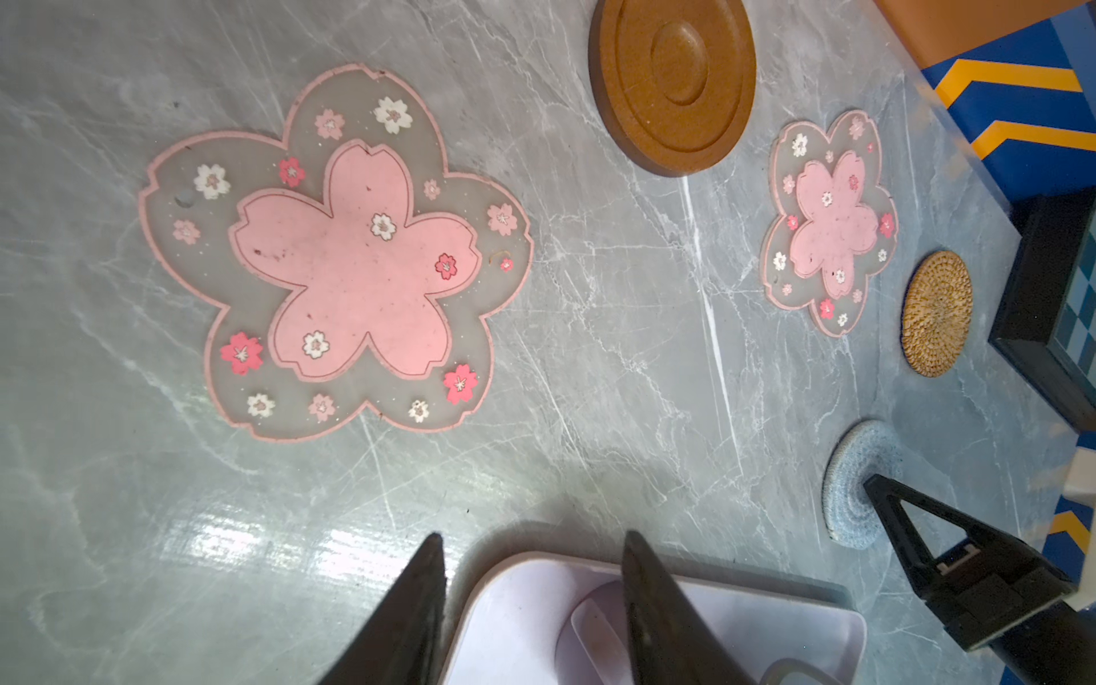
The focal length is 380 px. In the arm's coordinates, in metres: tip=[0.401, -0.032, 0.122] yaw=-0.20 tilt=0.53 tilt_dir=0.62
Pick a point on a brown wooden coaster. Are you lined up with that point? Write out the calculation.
Brown wooden coaster: at (672, 84)
Going straight down, the gripper lands at: (449, 424)
Error right in the image ~ 0.127 m
Error up in the image ~ 0.173 m
Image right, in the arm's axes = (cos(yaw), sin(yaw)) = (cos(-0.20), sin(-0.20)) = (0.980, -0.199)
Image up, in the arm's axes = (-sin(yaw), cos(yaw)) = (0.199, 0.980)
Move = error right * image right + error up * image up = 0.127 * (0.980, -0.199) + 0.173 * (0.199, 0.980) = (0.159, 0.144) m
Goal = tip + move = (0.401, -0.032) + (0.159, 0.144) = (0.560, 0.112) m
Distance to move = sqrt(0.159**2 + 0.144**2) = 0.215 m
Lined up (within 0.02 m)? 0.215 >= 0.02, so no
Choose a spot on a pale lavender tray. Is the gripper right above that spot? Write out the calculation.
Pale lavender tray: at (515, 592)
Going straight down, the gripper lands at: (449, 424)
Error right in the image ~ 0.036 m
Error up in the image ~ -0.095 m
Image right, in the arm's axes = (cos(yaw), sin(yaw)) = (cos(-0.20), sin(-0.20)) = (0.980, -0.199)
Image up, in the arm's axes = (-sin(yaw), cos(yaw)) = (0.199, 0.980)
Move = error right * image right + error up * image up = 0.036 * (0.980, -0.199) + (-0.095) * (0.199, 0.980) = (0.016, -0.100) m
Goal = tip + move = (0.401, -0.032) + (0.016, -0.100) = (0.417, -0.132) m
Distance to move = sqrt(0.016**2 + (-0.100)**2) = 0.101 m
Lined up (within 0.02 m)? 0.101 >= 0.02, so no
